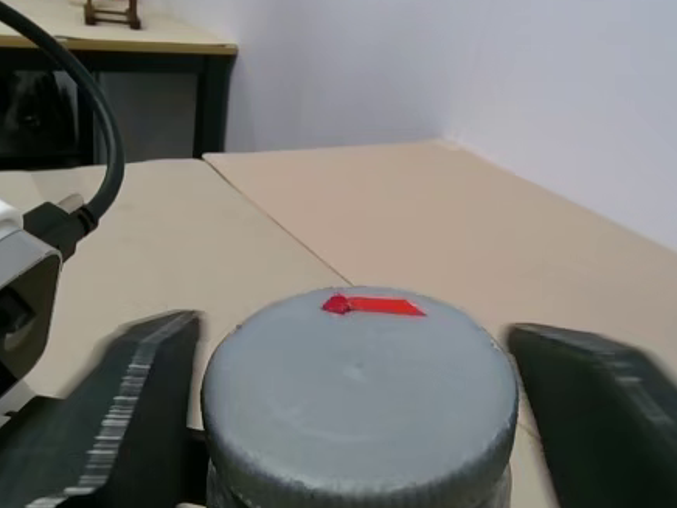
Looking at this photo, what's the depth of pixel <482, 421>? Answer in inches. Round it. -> 3 inches
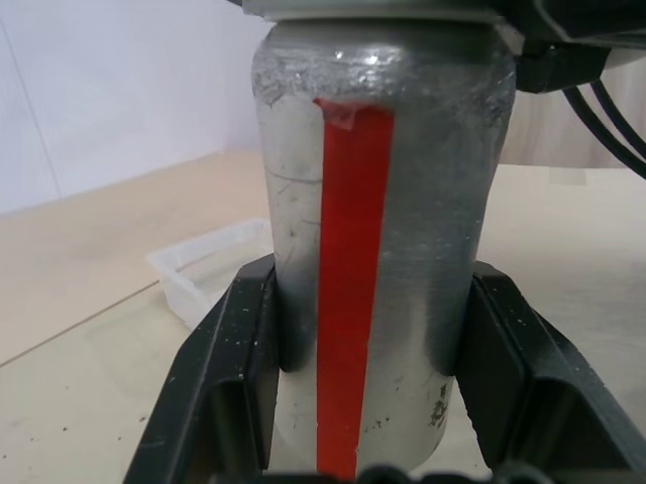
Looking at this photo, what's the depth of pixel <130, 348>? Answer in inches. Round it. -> 10 inches
